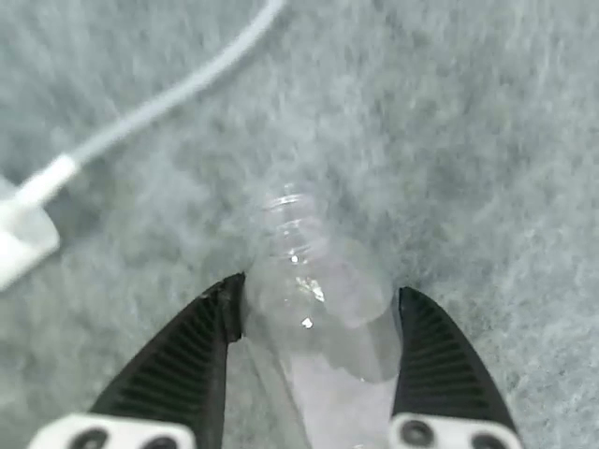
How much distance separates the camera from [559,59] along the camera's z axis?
0.159 m

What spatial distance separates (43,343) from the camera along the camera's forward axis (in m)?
0.122

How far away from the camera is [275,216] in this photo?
0.444 feet

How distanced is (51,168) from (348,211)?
0.286 feet

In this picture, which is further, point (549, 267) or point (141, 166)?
point (549, 267)

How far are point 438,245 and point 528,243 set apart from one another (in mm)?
43

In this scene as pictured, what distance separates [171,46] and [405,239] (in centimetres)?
9.8

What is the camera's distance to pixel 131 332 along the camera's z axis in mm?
129

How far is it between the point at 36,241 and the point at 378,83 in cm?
10.8

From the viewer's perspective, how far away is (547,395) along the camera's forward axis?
193mm

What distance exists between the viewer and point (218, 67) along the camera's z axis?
0.121 m

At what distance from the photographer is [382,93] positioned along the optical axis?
0.455 feet

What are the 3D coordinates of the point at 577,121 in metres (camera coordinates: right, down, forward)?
(0.107, -0.041, 0.167)

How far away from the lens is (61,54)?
10.8 centimetres

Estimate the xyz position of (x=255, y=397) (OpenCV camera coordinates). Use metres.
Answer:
(-0.017, 0.057, 0.141)

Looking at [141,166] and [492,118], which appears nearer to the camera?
[141,166]

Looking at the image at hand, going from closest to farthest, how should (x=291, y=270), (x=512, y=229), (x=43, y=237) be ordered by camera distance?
(x=43, y=237) → (x=291, y=270) → (x=512, y=229)
